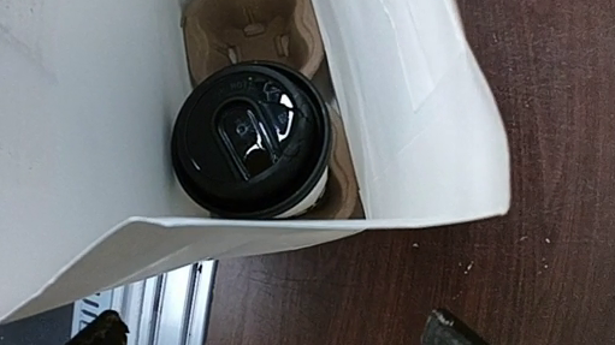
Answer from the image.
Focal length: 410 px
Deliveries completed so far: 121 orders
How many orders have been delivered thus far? 121 orders
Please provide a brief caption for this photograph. Lidded cup inside a white paper bag
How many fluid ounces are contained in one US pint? One US pint contains 16 US fluid ounces.
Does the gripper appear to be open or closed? Open
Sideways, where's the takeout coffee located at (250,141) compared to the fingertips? left: 11 millimeters
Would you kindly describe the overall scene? A white paper bag stands open on a dark, wood-grained surface, with a black-lidded cup seated in a brown moulded carrier inside it. A ribbed, silver metallic object is partly visible at the lower left. Two dark tips, apparently those of the gripper, appear at the bottom edge of the view.
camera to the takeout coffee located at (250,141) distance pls 204 millimeters
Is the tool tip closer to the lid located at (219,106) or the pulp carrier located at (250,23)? the lid
